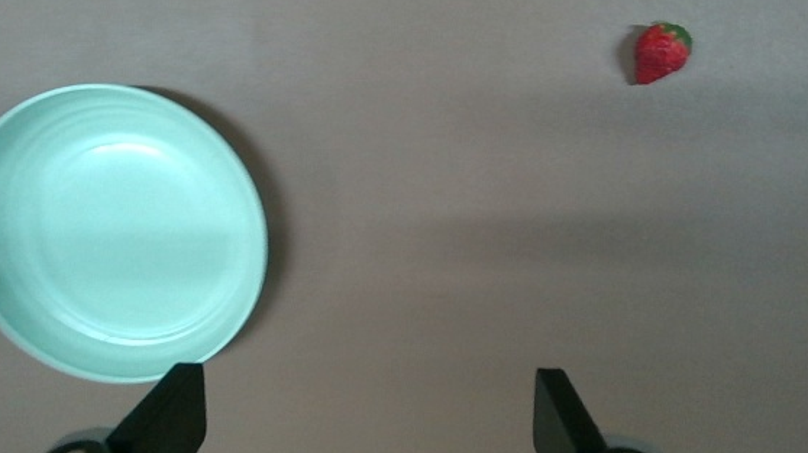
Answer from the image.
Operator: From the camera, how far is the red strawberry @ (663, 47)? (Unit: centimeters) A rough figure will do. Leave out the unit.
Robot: 33
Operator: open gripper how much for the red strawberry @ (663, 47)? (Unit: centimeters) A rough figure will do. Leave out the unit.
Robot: 3
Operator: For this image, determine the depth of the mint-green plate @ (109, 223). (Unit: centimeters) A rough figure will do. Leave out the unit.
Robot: 38
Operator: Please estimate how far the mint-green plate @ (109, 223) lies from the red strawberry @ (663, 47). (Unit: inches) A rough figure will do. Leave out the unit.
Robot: 15
